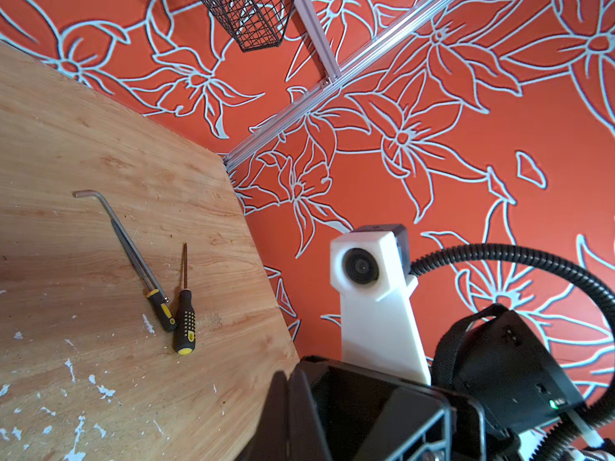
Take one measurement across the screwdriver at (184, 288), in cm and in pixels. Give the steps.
Actual size ≈ 19.2 cm
Edge pixels: (184, 243), (184, 355)
Apparent size = 355 − 243 = 112 px
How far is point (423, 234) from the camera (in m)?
0.662
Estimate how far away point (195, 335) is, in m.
0.412
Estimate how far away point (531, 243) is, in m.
0.573
